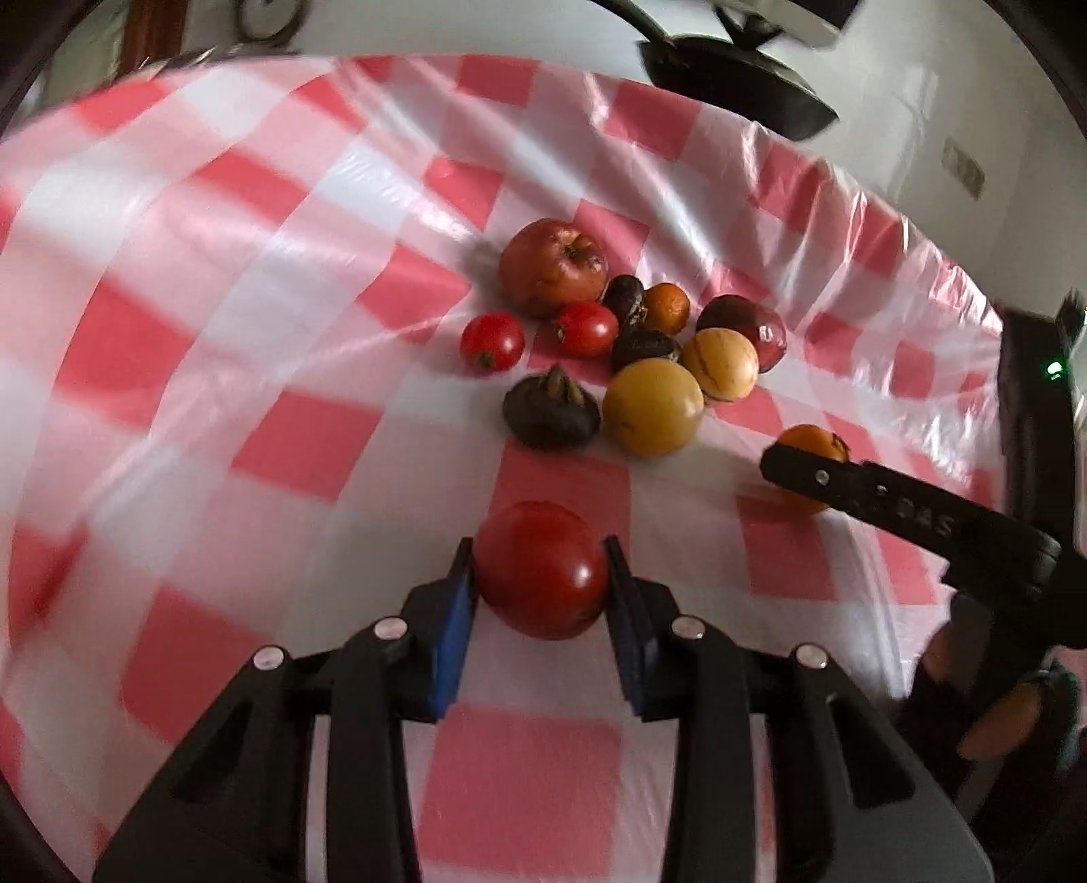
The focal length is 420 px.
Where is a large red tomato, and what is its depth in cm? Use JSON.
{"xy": [541, 565], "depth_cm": 9.7}
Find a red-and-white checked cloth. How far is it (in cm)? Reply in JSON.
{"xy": [251, 439], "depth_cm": 15.3}
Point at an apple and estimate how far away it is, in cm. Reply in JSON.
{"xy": [552, 265], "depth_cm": 21.9}
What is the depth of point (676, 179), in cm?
24.0
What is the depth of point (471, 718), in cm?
10.4
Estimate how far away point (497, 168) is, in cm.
24.8
